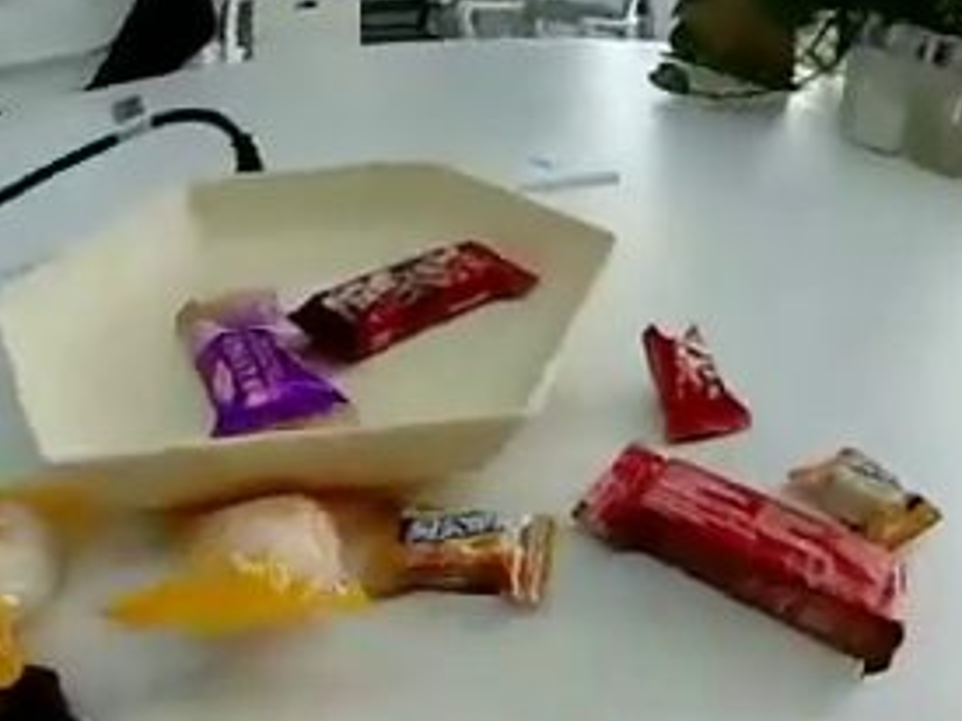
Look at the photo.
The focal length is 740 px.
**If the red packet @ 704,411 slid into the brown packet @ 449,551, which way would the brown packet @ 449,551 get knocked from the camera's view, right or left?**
left

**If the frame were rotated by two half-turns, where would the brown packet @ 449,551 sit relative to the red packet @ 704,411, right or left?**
left

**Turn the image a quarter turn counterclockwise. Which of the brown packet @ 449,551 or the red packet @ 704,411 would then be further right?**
the brown packet

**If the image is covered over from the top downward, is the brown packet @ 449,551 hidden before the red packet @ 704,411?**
no

